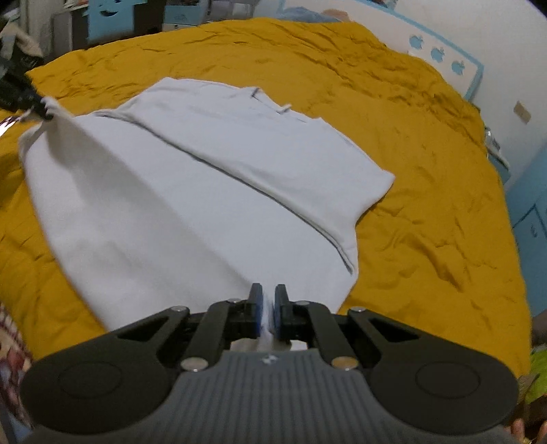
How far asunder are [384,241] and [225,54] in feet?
2.616

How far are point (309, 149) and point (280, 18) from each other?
1362 millimetres

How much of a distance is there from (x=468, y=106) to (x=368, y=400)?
1.774 metres

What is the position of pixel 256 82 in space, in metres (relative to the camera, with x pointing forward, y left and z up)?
(0.585, 0.039, 0.382)

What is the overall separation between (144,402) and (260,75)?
2.481 ft

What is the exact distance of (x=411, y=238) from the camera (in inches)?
12.87

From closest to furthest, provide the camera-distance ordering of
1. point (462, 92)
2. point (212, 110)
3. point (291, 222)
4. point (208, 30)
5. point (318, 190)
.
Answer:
point (291, 222), point (318, 190), point (212, 110), point (208, 30), point (462, 92)

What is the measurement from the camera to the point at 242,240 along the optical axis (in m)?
0.251

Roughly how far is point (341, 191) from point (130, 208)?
278mm

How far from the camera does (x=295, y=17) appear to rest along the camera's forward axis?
3.759 ft

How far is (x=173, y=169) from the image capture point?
0.993 ft

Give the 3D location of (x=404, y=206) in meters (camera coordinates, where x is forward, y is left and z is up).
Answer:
(0.382, -0.222, 0.038)

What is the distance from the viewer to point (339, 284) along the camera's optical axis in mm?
236

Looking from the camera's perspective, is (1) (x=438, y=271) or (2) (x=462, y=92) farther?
(2) (x=462, y=92)

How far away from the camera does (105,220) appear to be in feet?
0.584

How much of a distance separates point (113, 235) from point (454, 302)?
0.397 meters

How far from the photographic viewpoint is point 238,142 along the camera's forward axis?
380 mm

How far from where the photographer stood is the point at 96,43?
120.7cm

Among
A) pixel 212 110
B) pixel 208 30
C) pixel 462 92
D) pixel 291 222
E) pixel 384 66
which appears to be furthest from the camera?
pixel 462 92

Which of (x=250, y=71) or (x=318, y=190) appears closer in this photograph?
(x=318, y=190)

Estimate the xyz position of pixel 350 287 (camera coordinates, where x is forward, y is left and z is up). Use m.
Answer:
(0.234, -0.077, -0.056)

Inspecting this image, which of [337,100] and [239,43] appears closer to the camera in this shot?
[337,100]

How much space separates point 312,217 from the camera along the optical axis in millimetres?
300
